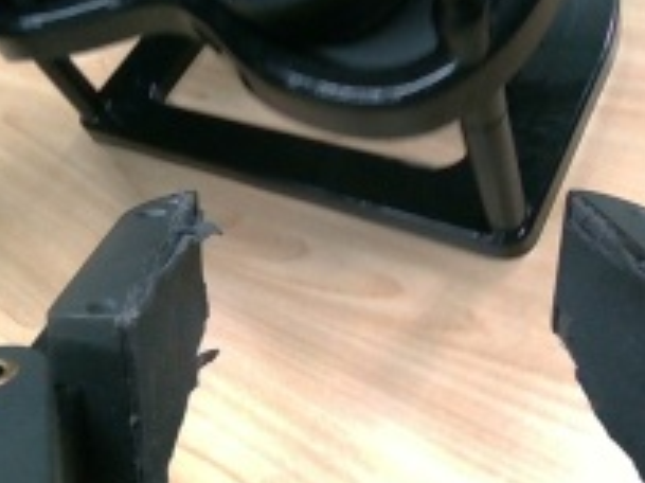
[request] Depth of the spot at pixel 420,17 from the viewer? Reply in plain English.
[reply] The spot at pixel 420,17 sits 206 mm from the camera.
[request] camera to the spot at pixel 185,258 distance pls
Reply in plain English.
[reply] Measured from the camera, the spot at pixel 185,258 is 86 mm away.
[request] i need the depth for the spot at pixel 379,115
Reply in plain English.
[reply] The spot at pixel 379,115 lies at roughly 204 mm from the camera.
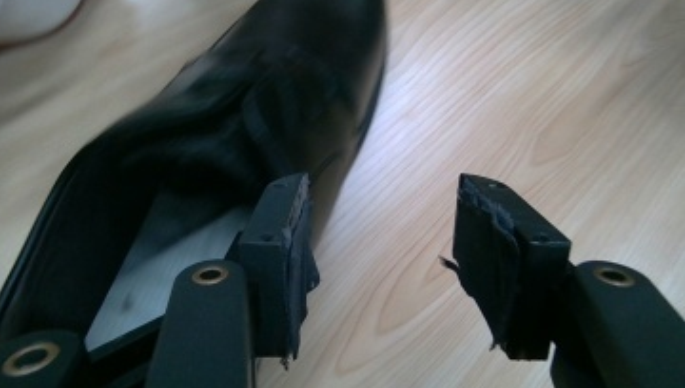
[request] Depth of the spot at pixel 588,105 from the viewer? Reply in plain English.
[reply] The spot at pixel 588,105 sits 292 mm from the camera.
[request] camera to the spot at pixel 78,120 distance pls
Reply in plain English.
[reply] Measured from the camera, the spot at pixel 78,120 is 224 mm away.
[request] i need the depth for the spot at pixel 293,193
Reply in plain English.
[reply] The spot at pixel 293,193 lies at roughly 96 mm from the camera.
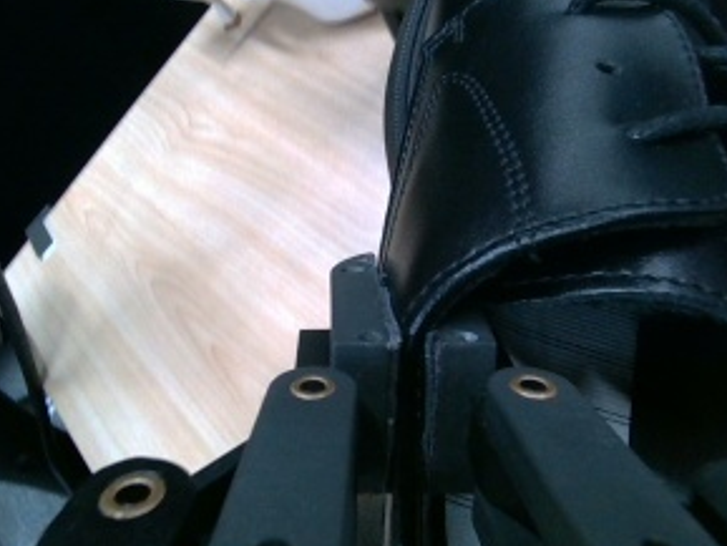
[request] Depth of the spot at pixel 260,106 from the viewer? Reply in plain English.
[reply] The spot at pixel 260,106 sits 443 mm from the camera.
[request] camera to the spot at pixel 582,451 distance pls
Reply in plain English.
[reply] Measured from the camera, the spot at pixel 582,451 is 60 mm away.
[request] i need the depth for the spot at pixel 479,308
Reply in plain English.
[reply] The spot at pixel 479,308 lies at roughly 85 mm from the camera.
